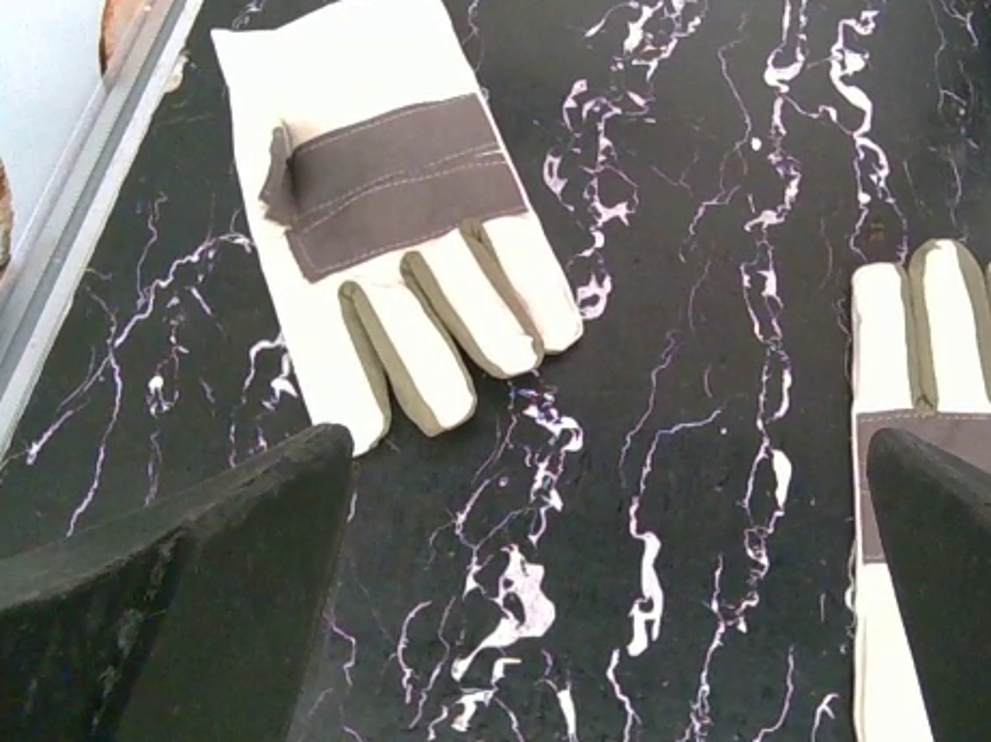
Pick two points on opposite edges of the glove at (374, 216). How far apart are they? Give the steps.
Actual size ≈ 13.1 cm
Endpoints: (259, 254), (512, 172)
Size in pixels = √((512 - 259)² + (254 - 172)²) = 266 px
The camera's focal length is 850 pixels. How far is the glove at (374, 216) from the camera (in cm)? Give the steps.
Distance from the camera = focal length × actual size / size in pixels = 850 × 13.1 / 266 = 41.9 cm
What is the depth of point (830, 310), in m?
0.431
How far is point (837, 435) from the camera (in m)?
0.404
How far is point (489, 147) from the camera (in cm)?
43.8
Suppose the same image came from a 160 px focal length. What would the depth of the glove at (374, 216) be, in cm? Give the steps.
Distance from the camera = focal length × actual size / size in pixels = 160 × 13.1 / 266 = 7.9 cm
